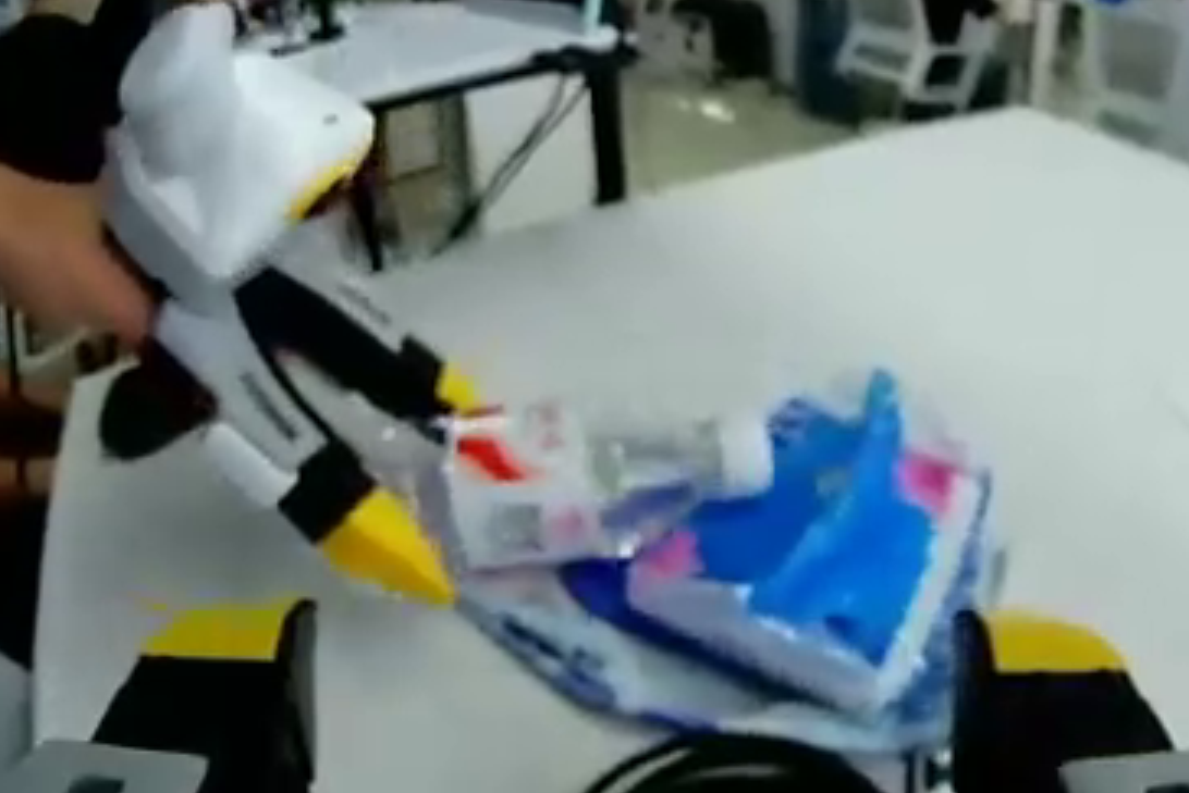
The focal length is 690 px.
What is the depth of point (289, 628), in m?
0.090
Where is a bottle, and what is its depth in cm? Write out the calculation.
Pixel: (543, 484)
Opposite edges: (441, 492), (773, 462)
Apparent size = √((773 - 441)² + (492 - 462)²) = 333 px
Physical size ≈ 11.7 cm
Depth = focal length × physical size / apparent size = 690 × 11.7 / 333 = 24.2 cm
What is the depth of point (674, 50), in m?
4.439
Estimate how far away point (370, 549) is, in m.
0.198
